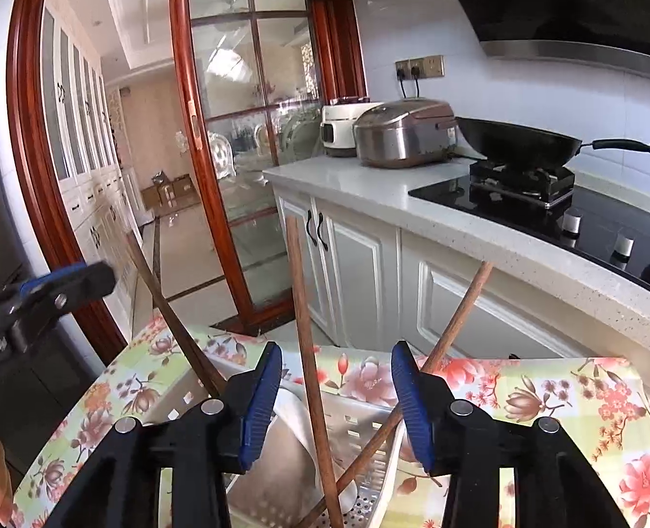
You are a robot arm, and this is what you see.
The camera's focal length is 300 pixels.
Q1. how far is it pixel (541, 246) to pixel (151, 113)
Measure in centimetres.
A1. 591.1 cm

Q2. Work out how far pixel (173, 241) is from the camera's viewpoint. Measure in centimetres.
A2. 313.5 cm

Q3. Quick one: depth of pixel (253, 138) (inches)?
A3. 50.7 in

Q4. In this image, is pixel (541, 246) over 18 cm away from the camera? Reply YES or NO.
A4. YES

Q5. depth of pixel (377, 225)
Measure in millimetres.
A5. 682 mm

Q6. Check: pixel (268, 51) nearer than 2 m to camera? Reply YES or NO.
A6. YES

